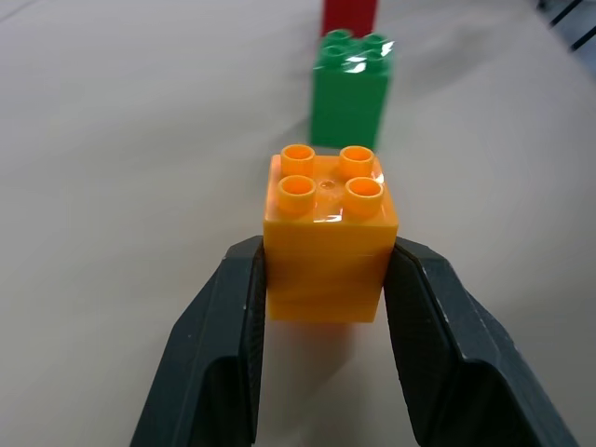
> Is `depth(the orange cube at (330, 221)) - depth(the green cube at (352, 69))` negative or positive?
negative
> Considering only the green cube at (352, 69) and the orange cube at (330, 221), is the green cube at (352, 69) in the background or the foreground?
the background
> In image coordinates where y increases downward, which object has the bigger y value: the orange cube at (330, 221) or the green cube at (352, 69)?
the orange cube
